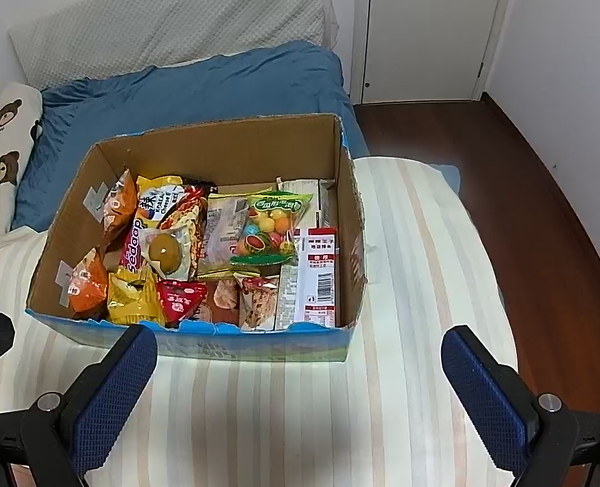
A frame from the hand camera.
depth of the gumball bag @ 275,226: 35.9 cm
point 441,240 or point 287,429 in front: point 287,429
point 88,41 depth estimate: 118.0 cm
